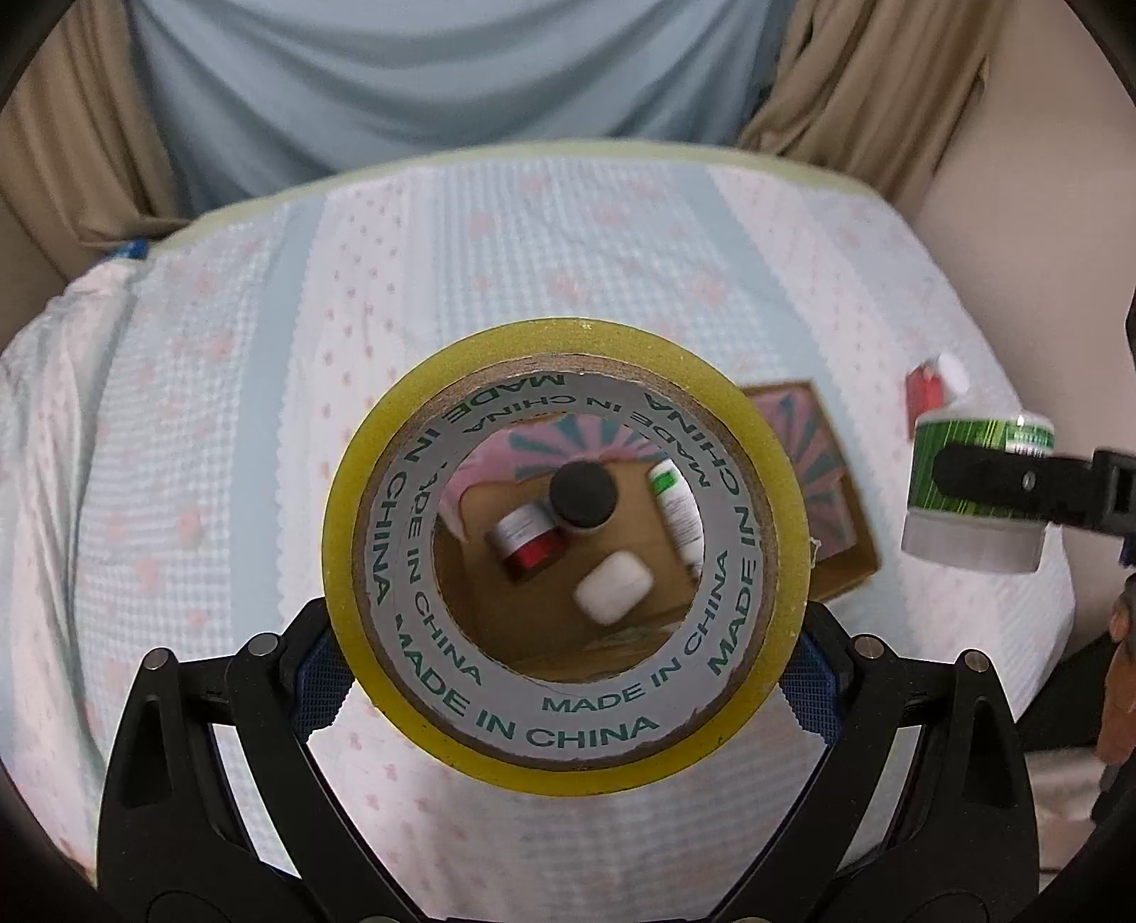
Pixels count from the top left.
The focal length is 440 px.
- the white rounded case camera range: 34cm.
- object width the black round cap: 6cm.
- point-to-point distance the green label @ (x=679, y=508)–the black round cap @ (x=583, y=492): 8cm.
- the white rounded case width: 6cm.
